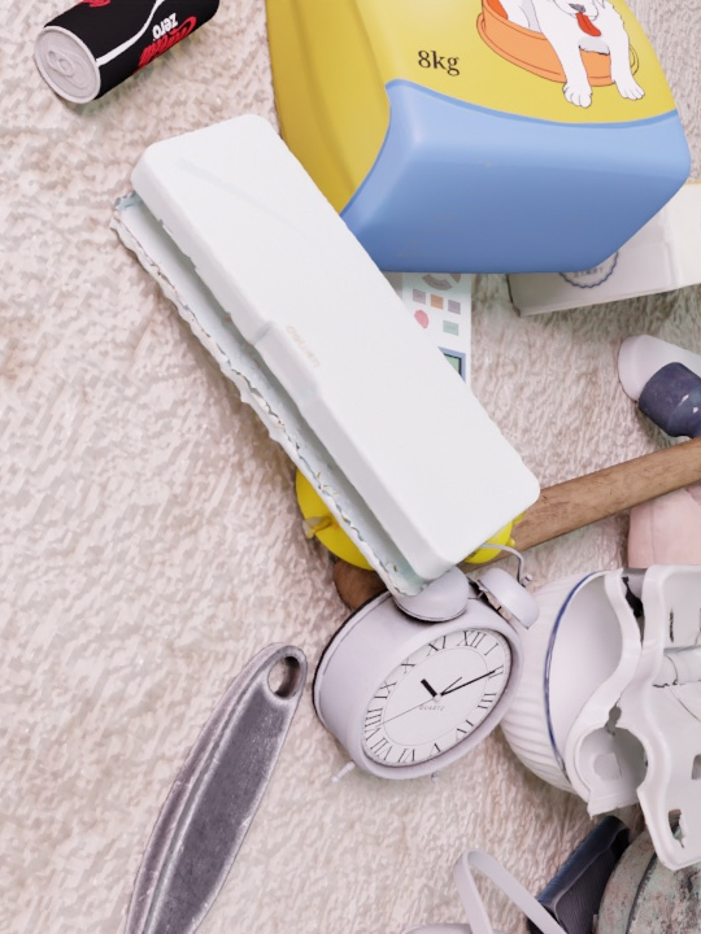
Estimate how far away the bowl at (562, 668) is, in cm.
63.6
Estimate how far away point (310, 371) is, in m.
0.44
